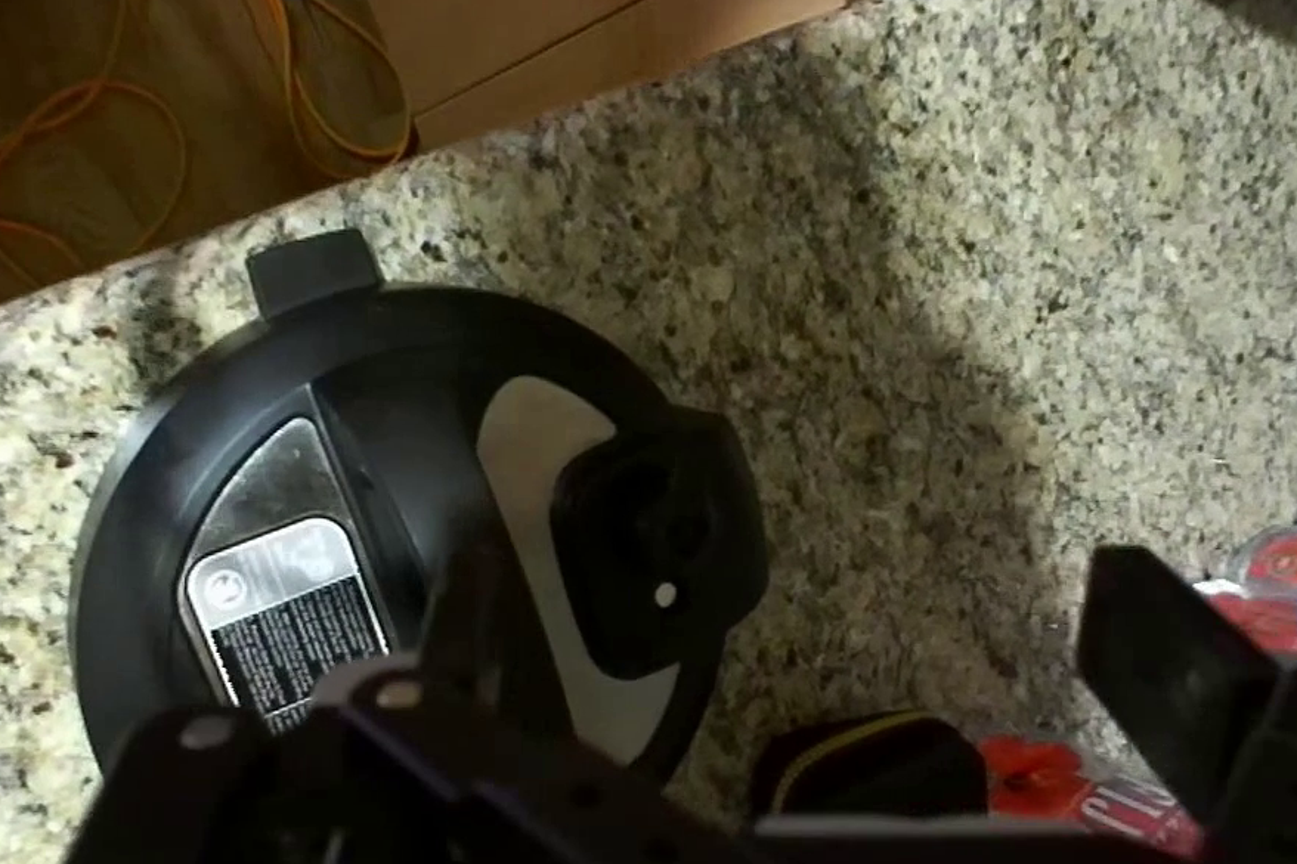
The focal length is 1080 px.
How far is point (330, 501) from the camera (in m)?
0.31
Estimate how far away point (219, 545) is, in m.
0.31
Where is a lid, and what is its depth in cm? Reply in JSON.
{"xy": [427, 439], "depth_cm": 30.4}
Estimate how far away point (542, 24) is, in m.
0.77
